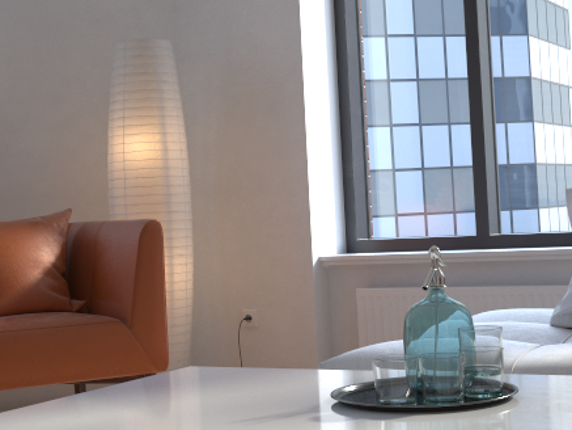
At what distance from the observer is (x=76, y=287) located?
447cm

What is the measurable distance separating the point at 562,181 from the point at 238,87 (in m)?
1.46

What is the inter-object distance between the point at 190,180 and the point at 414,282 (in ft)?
3.72

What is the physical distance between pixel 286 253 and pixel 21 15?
1.58 metres

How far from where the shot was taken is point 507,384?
6.91 feet

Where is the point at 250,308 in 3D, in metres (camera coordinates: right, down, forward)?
(-0.16, 0.42, 5.17)

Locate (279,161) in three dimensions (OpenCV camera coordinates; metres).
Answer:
(-0.03, -0.23, 5.08)

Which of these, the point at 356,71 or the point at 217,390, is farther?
the point at 356,71

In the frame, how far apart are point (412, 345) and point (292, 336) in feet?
9.78

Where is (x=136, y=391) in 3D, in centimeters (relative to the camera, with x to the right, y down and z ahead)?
(-30, 35, 232)

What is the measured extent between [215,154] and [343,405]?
3293 millimetres

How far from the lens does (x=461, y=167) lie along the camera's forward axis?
5172 millimetres

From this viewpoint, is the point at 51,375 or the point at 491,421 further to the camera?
the point at 51,375

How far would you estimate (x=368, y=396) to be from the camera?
210 centimetres

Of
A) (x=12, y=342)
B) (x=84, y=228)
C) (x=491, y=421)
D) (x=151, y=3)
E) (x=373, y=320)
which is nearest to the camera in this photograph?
(x=491, y=421)

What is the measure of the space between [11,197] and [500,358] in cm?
347

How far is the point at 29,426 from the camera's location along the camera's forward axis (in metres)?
1.96

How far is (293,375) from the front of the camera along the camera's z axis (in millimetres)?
2442

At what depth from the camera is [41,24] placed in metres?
5.15

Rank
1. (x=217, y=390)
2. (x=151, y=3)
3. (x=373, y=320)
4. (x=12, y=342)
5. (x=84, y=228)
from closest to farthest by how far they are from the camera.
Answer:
1. (x=217, y=390)
2. (x=12, y=342)
3. (x=84, y=228)
4. (x=373, y=320)
5. (x=151, y=3)

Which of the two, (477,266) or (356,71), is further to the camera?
(356,71)

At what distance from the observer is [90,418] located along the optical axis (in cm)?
201

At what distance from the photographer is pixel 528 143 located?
503 centimetres
